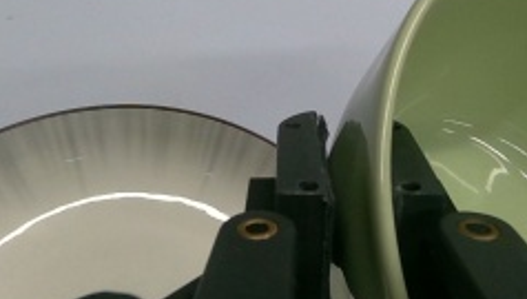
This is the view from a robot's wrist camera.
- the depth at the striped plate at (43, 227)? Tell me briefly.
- 0.184 m from the camera.
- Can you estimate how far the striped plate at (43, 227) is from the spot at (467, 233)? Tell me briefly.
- That's roughly 0.162 m.
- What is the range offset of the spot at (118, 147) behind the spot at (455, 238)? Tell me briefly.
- Roughly 0.129 m farther from the camera.
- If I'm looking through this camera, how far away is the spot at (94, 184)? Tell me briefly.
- Depth: 0.193 m.
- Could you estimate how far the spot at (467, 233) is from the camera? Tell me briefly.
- 0.066 m from the camera.
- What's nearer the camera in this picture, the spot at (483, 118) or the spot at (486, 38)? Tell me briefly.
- It's the spot at (486, 38).
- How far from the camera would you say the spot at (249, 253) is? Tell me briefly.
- The depth is 0.065 m.
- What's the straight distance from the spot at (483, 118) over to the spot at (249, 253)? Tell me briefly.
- Just about 0.104 m.
